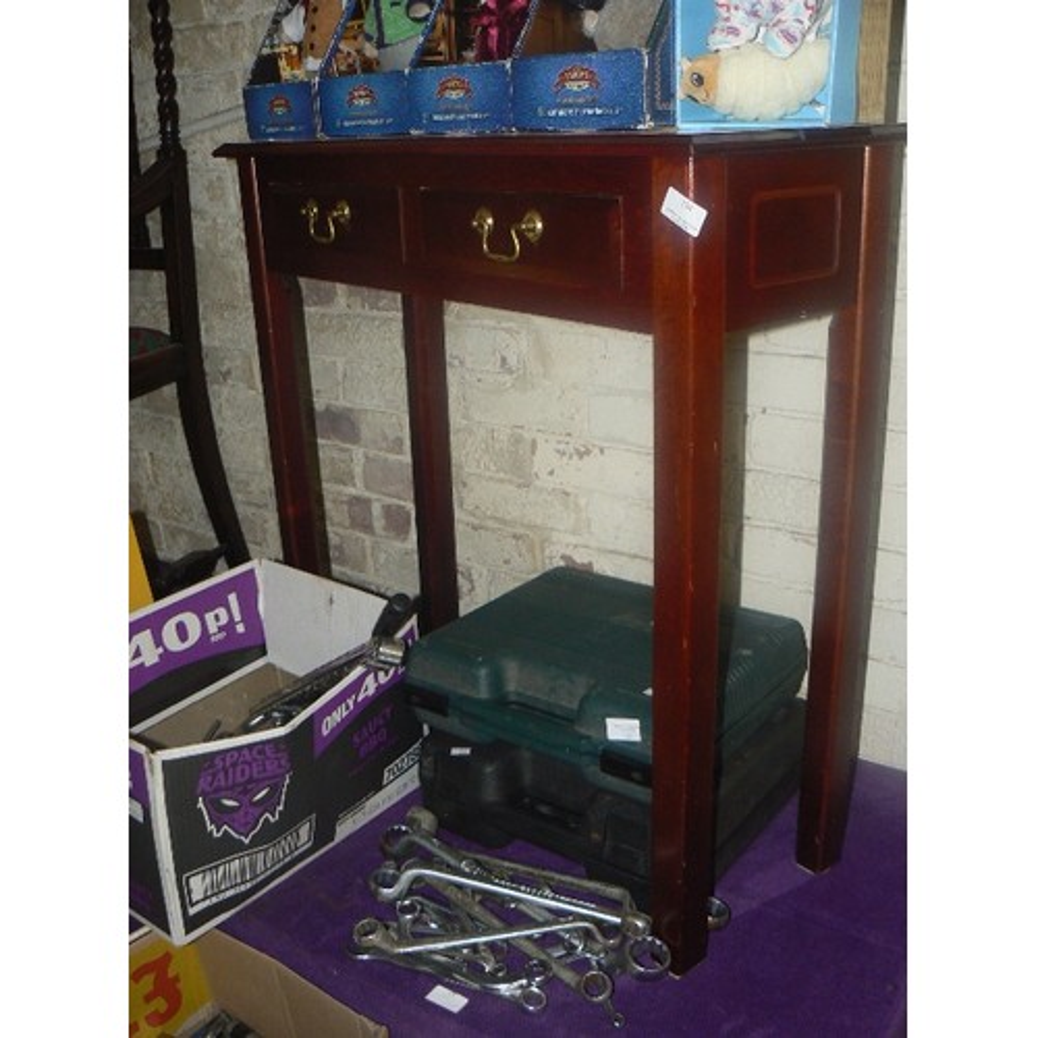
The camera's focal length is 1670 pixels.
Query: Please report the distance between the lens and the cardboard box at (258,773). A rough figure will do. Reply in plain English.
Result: That's 163 cm.
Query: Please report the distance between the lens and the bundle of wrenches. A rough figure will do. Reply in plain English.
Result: That's 163 cm.
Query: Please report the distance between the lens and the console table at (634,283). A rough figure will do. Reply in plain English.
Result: That's 140 cm.
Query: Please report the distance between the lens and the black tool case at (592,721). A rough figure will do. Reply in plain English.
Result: That's 160 cm.
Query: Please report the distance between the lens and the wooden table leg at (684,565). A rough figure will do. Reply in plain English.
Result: That's 143 cm.
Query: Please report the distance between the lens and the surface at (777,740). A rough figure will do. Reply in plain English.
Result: That's 175 cm.
